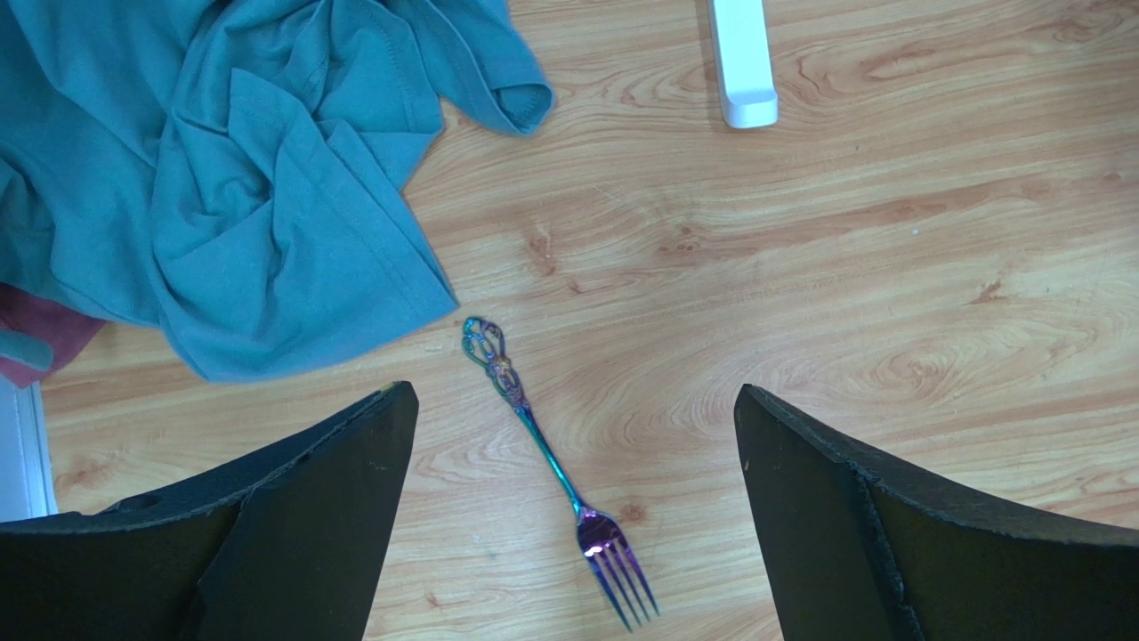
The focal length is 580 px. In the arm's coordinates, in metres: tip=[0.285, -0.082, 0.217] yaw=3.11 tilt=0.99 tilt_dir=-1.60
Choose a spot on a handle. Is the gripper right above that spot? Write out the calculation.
Handle: at (484, 339)
Spot straight below the gripper: (581, 395)
Gap right in the picture ≈ -0.060 m
Gap up in the picture ≈ 0.033 m
Picture right, in the arm's axes = (cos(yaw), sin(yaw)) = (cos(3.11), sin(3.11)) = (-1.000, 0.032)
Picture up, in the arm's axes = (-sin(yaw), cos(yaw)) = (-0.032, -1.000)
Move = gap right * picture right + gap up * picture up = -0.060 * (-1.000, 0.032) + 0.033 * (-0.032, -1.000) = (0.059, -0.035) m
Target = tip + move = (0.285, -0.082) + (0.059, -0.035) = (0.344, -0.117) m
Distance to move = sqrt(0.059^2 + (-0.035)^2) = 0.069 m
Lined up (within 0.02 m)? 0.069 >= 0.02, so no
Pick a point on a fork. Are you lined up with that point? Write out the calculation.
Fork: at (607, 550)
Spot straight below the gripper: (581, 395)
Gap right in the picture ≈ 0.017 m
Gap up in the picture ≈ -0.093 m
Picture right, in the arm's axes = (cos(yaw), sin(yaw)) = (cos(3.11), sin(3.11)) = (-1.000, 0.032)
Picture up, in the arm's axes = (-sin(yaw), cos(yaw)) = (-0.032, -1.000)
Move = gap right * picture right + gap up * picture up = 0.017 * (-1.000, 0.032) + (-0.093) * (-0.032, -1.000) = (-0.014, 0.094) m
Target = tip + move = (0.285, -0.082) + (-0.014, 0.094) = (0.271, 0.012) m
Distance to move = sqrt((-0.014)^2 + 0.094^2) = 0.095 m
Lined up (within 0.02 m)? 0.095 >= 0.02, so no
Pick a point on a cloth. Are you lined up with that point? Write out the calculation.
Cloth: at (49, 332)
Spot straight below the gripper: (581, 395)
Gap right in the picture ≈ -0.317 m
Gap up in the picture ≈ 0.034 m
Picture right, in the arm's axes = (cos(yaw), sin(yaw)) = (cos(3.11), sin(3.11)) = (-1.000, 0.032)
Picture up, in the arm's axes = (-sin(yaw), cos(yaw)) = (-0.032, -1.000)
Move = gap right * picture right + gap up * picture up = -0.317 * (-1.000, 0.032) + 0.034 * (-0.032, -1.000) = (0.316, -0.044) m
Target = tip + move = (0.285, -0.082) + (0.316, -0.044) = (0.601, -0.126) m
Distance to move = sqrt(0.316^2 + (-0.044)^2) = 0.319 m
Lined up (within 0.02 m)? 0.319 >= 0.02, so no
